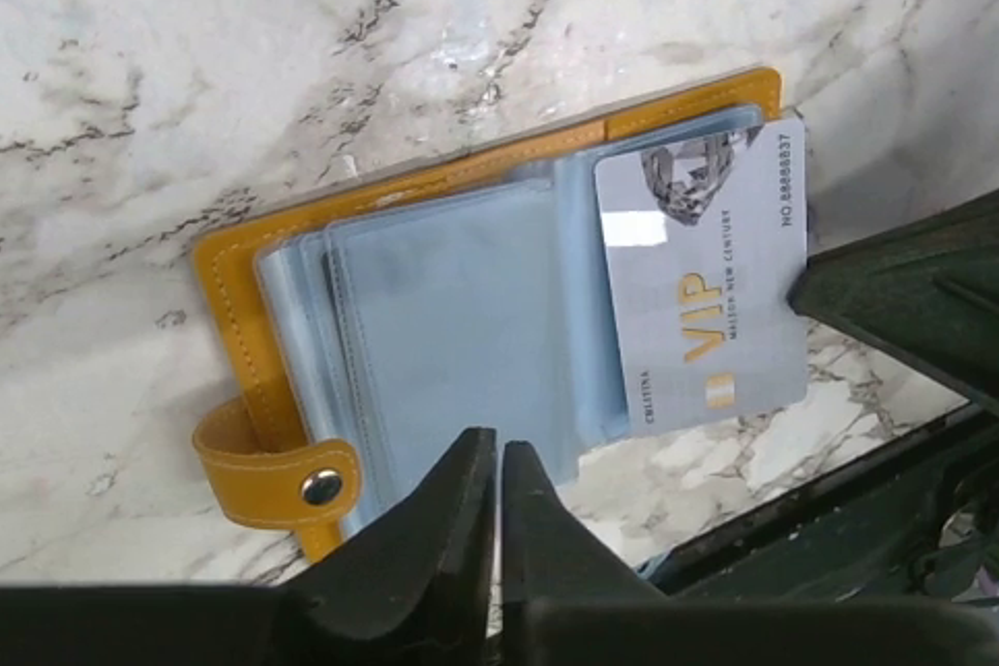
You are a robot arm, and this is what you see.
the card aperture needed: 2.1in
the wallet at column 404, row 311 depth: 7.5in
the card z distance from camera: 8.4in
